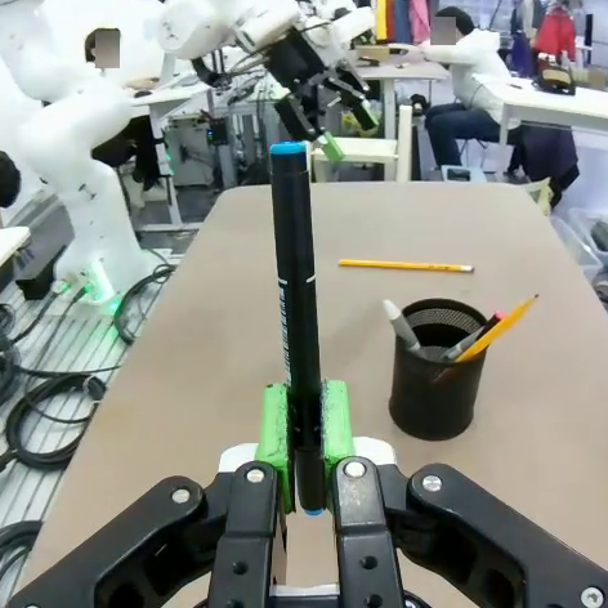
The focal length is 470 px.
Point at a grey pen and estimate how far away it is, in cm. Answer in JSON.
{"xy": [398, 321], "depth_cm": 35.9}
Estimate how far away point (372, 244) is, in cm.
67.7
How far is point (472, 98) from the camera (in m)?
2.450
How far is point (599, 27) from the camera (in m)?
4.541
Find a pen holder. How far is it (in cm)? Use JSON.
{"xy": [433, 392], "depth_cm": 36.6}
